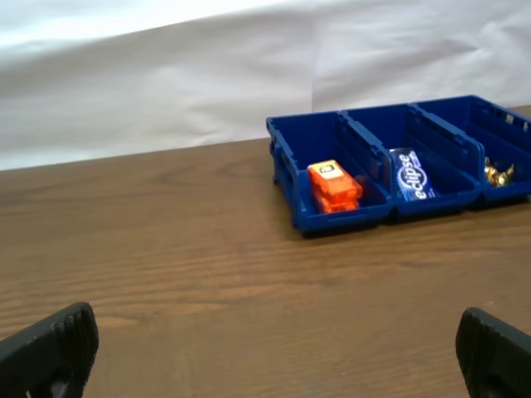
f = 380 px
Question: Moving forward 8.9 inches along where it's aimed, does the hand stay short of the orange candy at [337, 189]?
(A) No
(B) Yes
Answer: B

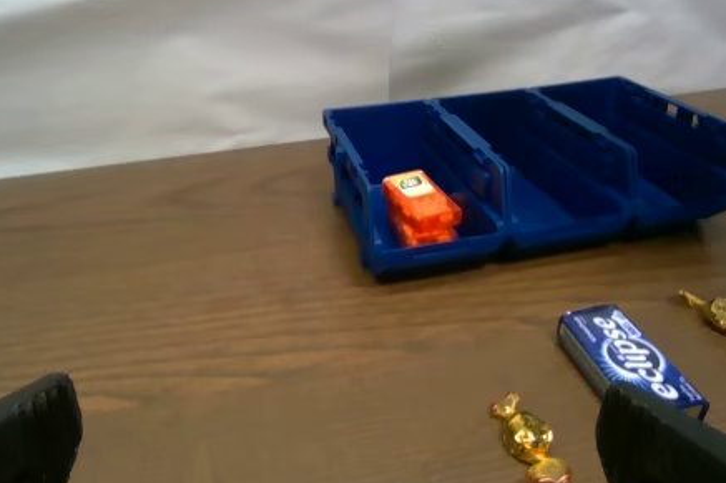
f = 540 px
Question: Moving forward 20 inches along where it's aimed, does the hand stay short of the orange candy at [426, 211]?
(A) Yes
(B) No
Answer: B

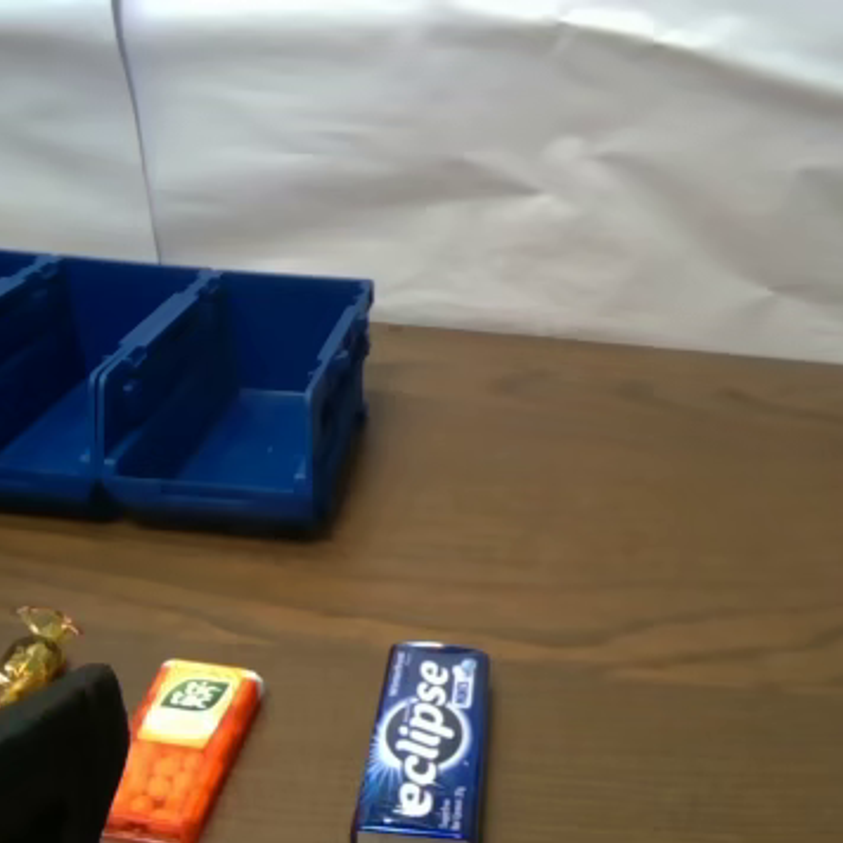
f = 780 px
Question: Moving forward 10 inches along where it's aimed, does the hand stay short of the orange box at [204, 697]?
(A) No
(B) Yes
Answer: A

